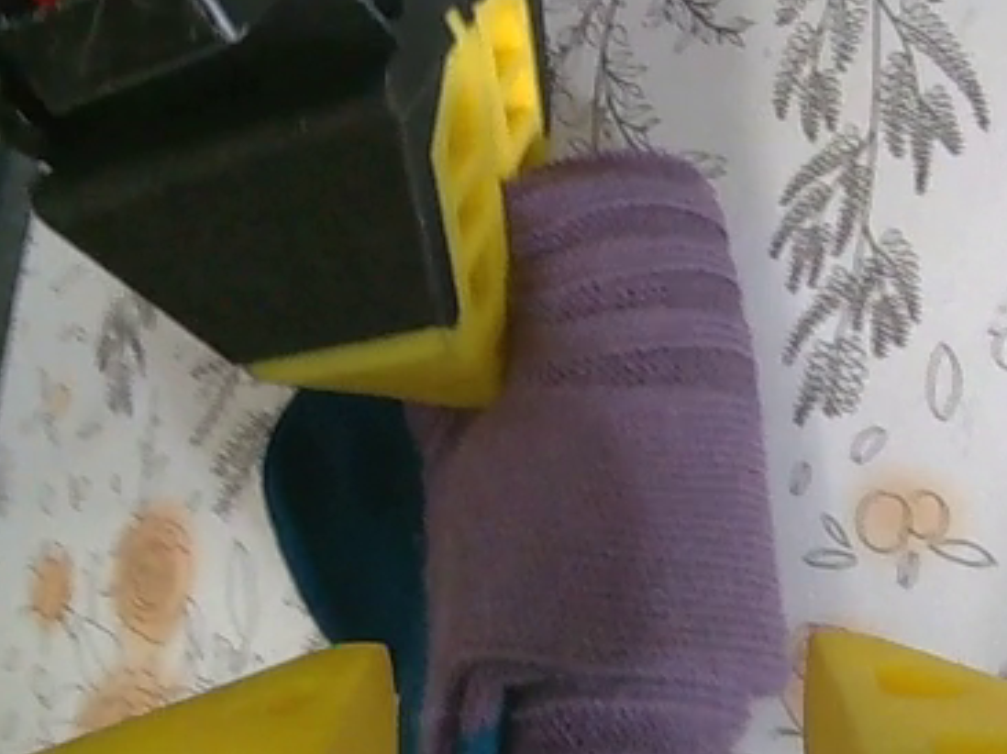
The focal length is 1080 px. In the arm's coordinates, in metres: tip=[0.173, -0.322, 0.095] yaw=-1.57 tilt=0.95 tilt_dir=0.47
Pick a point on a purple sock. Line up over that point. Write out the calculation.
Purple sock: pixel (601, 543)
Where the gripper would land: (791, 691)
Offset right in the image ~ -0.019 m
Offset up in the image ~ 0.018 m
Image right, in the arm's axes = (cos(yaw), sin(yaw)) = (cos(-1.57), sin(-1.57)) = (0.001, -1.000)
Image up, in the arm's axes = (-sin(yaw), cos(yaw)) = (1.000, 0.001)
Move = offset right * image right + offset up * image up = -0.019 * (0.001, -1.000) + 0.018 * (1.000, 0.001) = (0.018, 0.019) m
Goal = tip + move = (0.173, -0.322) + (0.018, 0.019) = (0.191, -0.303) m
Distance to move = sqrt(0.018**2 + 0.019**2) = 0.026 m
Lined up before moving (within 0.02 m)? 0.026 >= 0.02, so no
